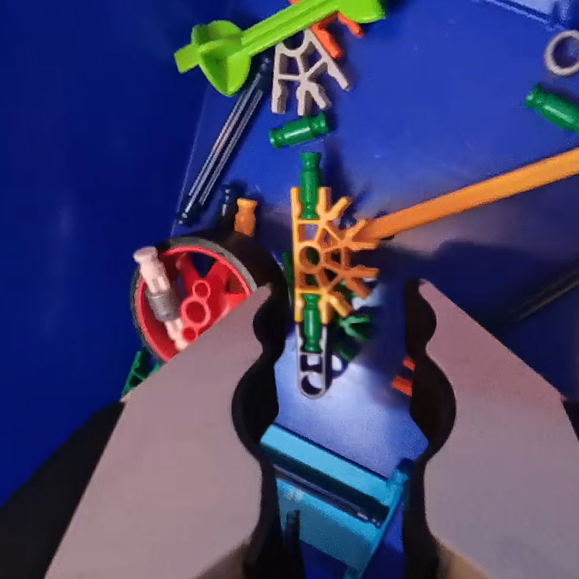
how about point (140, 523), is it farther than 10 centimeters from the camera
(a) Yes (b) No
b
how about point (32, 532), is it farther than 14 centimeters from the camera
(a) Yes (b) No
b
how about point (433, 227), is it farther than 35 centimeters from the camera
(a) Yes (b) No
b
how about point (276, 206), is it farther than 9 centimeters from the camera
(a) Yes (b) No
a
